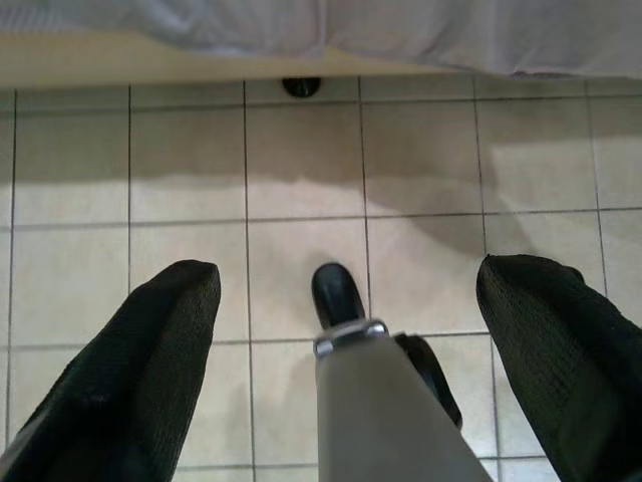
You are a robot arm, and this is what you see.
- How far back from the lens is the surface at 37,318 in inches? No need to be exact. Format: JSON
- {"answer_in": 25}
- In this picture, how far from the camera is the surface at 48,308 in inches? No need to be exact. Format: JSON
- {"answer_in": 25}
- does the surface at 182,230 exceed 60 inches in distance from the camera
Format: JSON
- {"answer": false}
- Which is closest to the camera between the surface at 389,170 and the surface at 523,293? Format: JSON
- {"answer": "surface at 523,293"}
